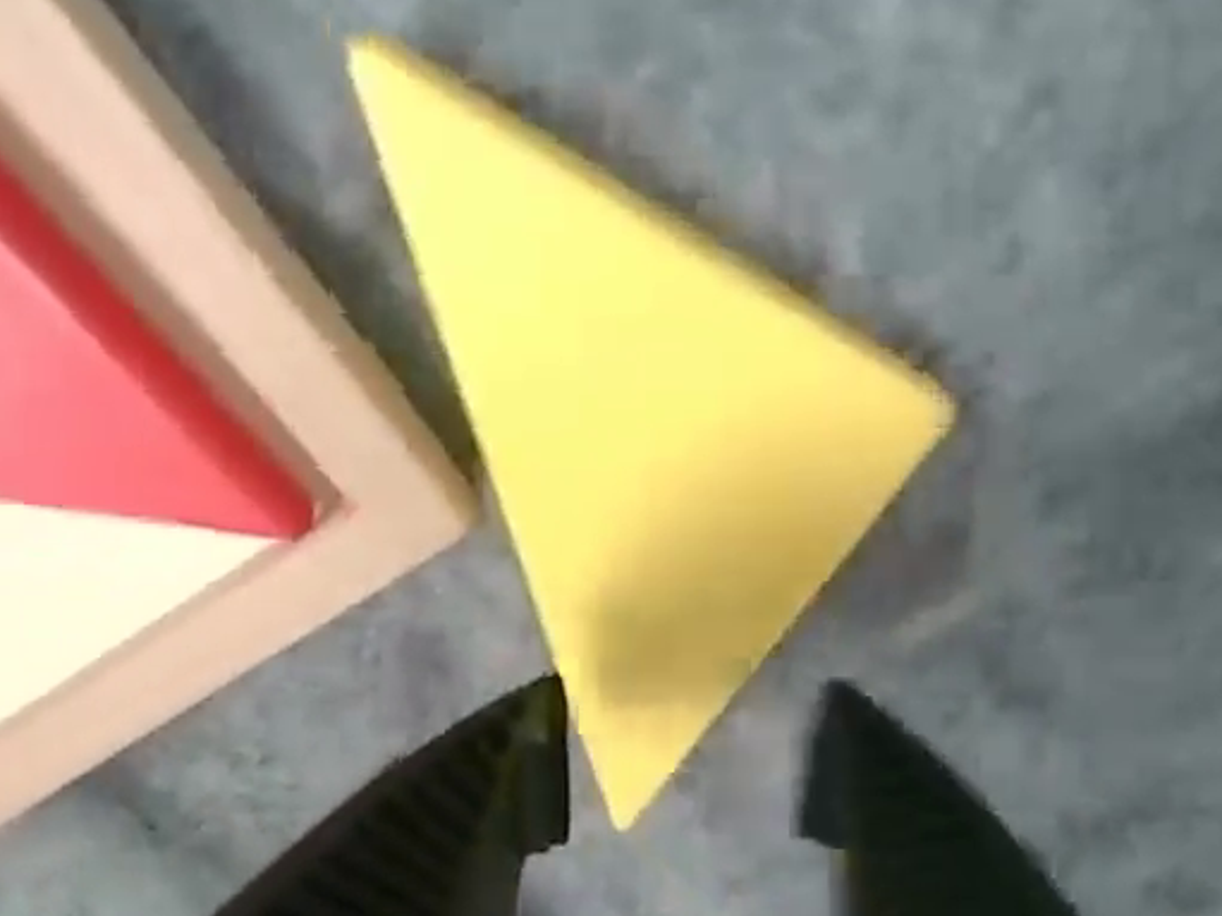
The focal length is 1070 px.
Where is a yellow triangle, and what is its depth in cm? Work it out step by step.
Position in the image: (637, 426)
Edge pixels: (476, 439), (825, 314)
Span in pixels = √((825 − 476)² + (439 − 314)²) = 371 px
True span ≈ 3.9 cm
Depth = focal length × true span ÷ span in pixels = 1070 × 3.9 ÷ 371 = 11.2 cm
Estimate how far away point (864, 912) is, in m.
0.091
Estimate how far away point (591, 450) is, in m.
0.117
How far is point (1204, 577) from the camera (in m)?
0.132
